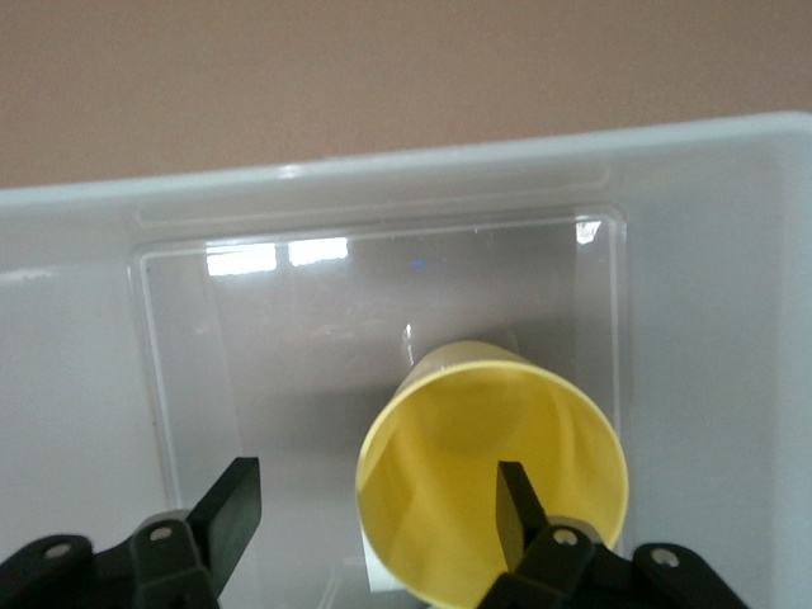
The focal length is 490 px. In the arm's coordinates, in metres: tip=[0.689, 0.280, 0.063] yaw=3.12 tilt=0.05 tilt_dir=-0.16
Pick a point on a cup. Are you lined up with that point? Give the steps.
Cup: pixel (475, 406)
Going straight down, the gripper lands at: (379, 495)
Error right in the picture ≈ 0.037 m
Error up in the picture ≈ 0.013 m
Picture right, in the arm's axes = (cos(yaw), sin(yaw)) = (cos(3.12), sin(3.12)) = (-1.000, 0.022)
Picture up, in the arm's axes = (-sin(yaw), cos(yaw)) = (-0.022, -1.000)
Move = error right · picture right + error up · picture up = 0.037 · (-1.000, 0.022) + 0.013 · (-0.022, -1.000) = (-0.037, -0.012) m
Target = tip + move = (0.689, 0.280) + (-0.037, -0.012) = (0.652, 0.268) m
Length of the move = √((-0.037)² + (-0.012)²) = 0.039 m
Lined up (within 0.02 m)? 0.039 ≥ 0.02, so no
